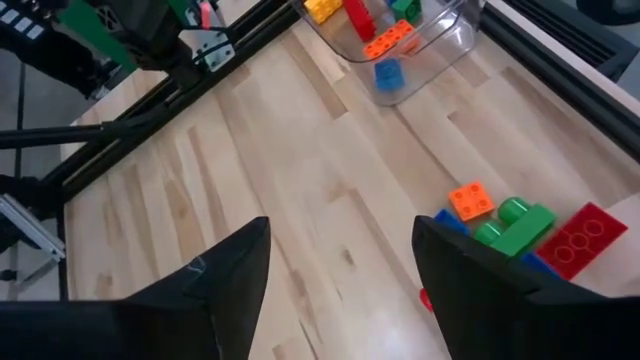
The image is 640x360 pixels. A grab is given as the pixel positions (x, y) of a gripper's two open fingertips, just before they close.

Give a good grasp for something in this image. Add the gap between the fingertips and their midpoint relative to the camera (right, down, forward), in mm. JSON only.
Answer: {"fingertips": [[359, 62], [410, 61]], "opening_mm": 69, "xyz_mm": [85, -149, 421]}

